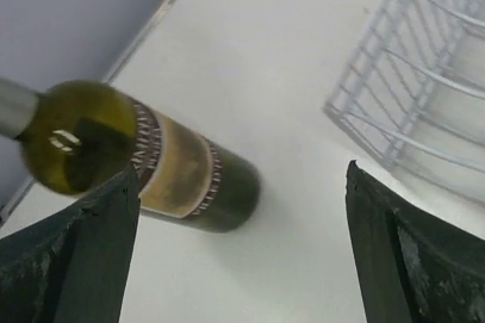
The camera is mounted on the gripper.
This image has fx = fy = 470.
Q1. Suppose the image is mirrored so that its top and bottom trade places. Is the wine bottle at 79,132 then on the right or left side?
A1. left

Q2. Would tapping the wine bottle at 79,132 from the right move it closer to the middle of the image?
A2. no

